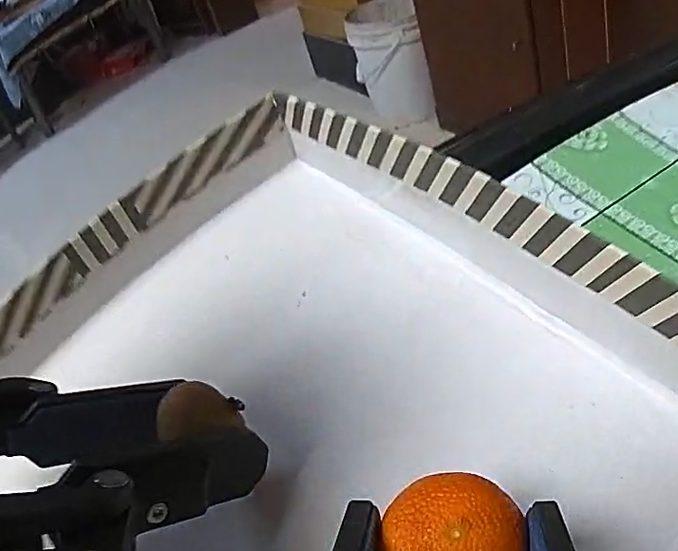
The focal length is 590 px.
- Compute the depth of point (82, 360) in camera coordinates. I need it in millimeters. Leave out the unit.
= 222
- Depth to point (563, 175), please. I need it in millimeters. Leave out the unit.
= 234
- Out of point (40, 32) and point (89, 237), which is closer in?
= point (89, 237)
- Depth of point (244, 131) from the viewer (millimeters)? Leave out the unit.
= 244
- Quick check: how far is point (599, 168) from point (89, 237) (millimeters)? Leave out the unit.
= 213
- Judging from the image, how far is point (40, 32) from point (244, 131) (millimeters)? Leave out the unit.
= 3482
- How far is point (585, 281) from me, looking through this camera (millimeters)? Leave out the unit.
= 156
